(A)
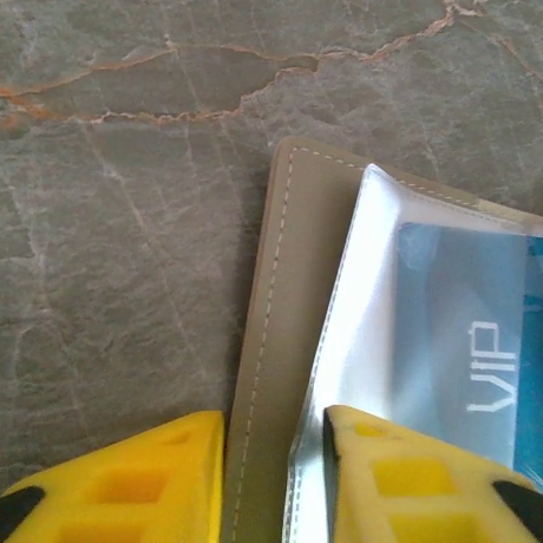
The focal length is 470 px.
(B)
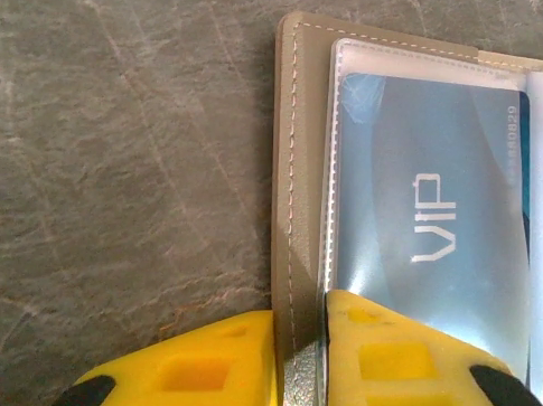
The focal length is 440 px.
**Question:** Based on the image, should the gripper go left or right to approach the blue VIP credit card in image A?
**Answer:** Right.

